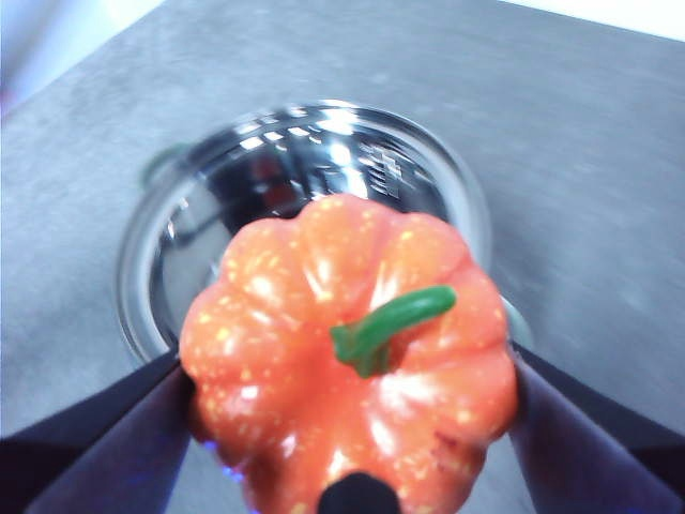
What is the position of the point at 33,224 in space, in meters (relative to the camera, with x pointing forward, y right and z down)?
(0.538, -0.352, -0.034)

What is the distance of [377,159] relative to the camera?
365mm

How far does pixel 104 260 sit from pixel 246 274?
0.458m

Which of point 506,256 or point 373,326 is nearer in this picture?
point 373,326

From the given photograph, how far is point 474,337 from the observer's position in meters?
0.094

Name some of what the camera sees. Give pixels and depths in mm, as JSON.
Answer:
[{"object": "orange ribbed pumpkin", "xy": [353, 365], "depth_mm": 90}]

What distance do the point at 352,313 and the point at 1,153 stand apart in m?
0.704

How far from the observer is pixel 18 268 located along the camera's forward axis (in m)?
0.506

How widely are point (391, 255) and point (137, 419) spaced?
0.055 meters

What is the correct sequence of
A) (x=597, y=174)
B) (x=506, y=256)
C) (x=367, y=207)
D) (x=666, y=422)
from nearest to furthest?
(x=367, y=207) → (x=666, y=422) → (x=506, y=256) → (x=597, y=174)

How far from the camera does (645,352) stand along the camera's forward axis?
36.5 centimetres

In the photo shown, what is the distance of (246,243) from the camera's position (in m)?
0.102

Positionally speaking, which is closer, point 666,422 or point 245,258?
point 245,258

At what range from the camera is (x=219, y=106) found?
60.7 cm

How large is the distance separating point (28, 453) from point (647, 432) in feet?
0.268

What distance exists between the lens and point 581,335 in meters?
0.379

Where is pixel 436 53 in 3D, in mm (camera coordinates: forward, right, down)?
(601, 105, -251)

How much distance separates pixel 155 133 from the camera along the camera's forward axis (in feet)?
1.955
